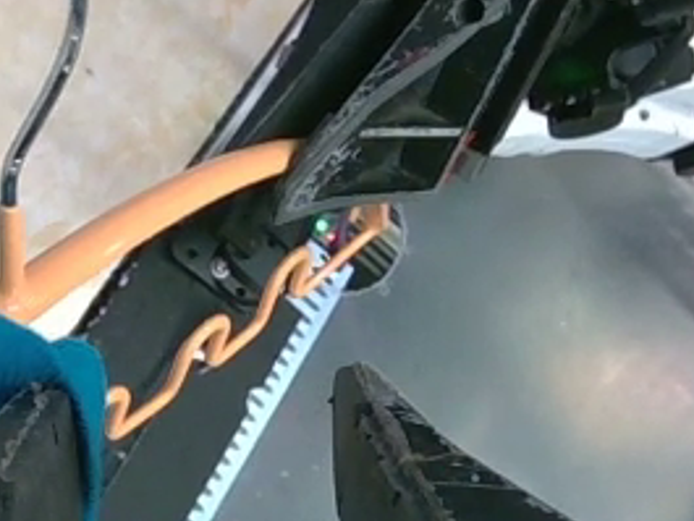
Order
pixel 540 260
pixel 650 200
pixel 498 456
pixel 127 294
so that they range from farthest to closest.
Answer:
1. pixel 650 200
2. pixel 540 260
3. pixel 498 456
4. pixel 127 294

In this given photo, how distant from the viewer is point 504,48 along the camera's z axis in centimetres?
31.7

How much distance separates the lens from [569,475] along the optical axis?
77.8cm

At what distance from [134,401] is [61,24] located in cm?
23.6

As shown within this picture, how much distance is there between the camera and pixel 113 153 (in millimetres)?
622

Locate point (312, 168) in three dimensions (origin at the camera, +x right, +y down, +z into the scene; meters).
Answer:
(-0.010, -0.025, 0.280)

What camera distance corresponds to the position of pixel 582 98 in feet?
1.449

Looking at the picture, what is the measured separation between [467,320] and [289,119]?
0.472 m

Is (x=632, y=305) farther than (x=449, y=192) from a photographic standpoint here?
Yes

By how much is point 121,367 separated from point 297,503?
525 millimetres

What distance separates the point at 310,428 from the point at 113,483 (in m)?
0.572

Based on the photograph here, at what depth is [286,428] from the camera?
2.142 ft

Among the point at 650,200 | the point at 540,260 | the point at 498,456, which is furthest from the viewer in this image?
the point at 650,200

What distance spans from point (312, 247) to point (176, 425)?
56.4 centimetres

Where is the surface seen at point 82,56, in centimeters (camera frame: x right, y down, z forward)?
(-16.4, -12.7, 62.0)

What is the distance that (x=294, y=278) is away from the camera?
2.195ft

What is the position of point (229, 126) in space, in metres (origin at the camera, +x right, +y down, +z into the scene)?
(-0.078, -0.088, 0.670)

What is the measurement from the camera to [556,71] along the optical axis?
1.434 feet

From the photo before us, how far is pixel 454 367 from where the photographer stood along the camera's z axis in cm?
73.5

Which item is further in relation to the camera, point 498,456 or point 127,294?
point 498,456

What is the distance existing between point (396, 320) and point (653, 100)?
0.742 ft

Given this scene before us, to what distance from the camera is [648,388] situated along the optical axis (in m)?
0.838

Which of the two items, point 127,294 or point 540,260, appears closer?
point 127,294
